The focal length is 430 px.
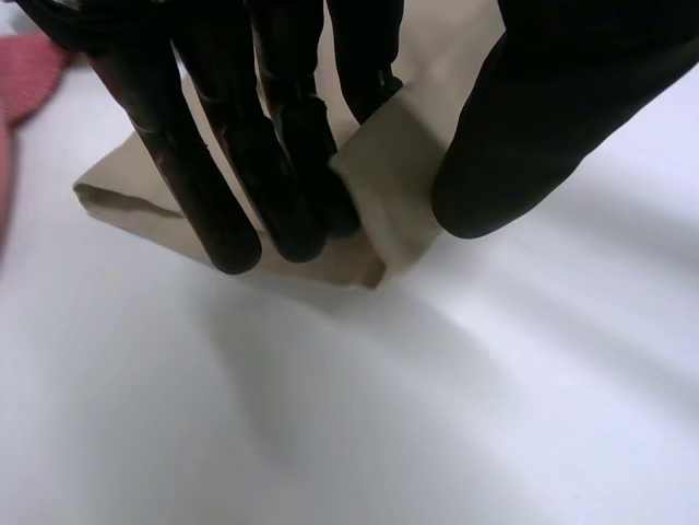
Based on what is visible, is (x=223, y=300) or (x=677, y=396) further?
(x=223, y=300)

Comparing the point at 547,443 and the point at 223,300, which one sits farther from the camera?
the point at 223,300

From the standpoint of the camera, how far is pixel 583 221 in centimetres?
19.0

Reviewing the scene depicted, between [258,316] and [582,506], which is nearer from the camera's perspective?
[582,506]

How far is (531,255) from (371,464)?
0.359 feet

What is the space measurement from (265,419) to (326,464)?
31 mm

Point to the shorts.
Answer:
(377,187)

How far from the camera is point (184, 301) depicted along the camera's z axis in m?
0.206

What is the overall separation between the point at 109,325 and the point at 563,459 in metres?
0.204

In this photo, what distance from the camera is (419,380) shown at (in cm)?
17.2

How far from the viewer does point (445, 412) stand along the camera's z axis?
0.543 feet

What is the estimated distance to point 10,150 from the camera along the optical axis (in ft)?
0.881

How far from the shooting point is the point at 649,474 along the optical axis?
148 millimetres

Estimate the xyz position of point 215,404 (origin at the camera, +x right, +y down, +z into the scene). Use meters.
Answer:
(-0.057, 0.059, 0.182)

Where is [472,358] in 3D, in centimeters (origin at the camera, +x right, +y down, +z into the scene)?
(4.9, 3.7, 17.2)

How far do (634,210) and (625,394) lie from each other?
0.267ft

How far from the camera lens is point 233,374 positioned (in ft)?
0.607

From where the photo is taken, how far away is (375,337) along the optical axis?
0.181m
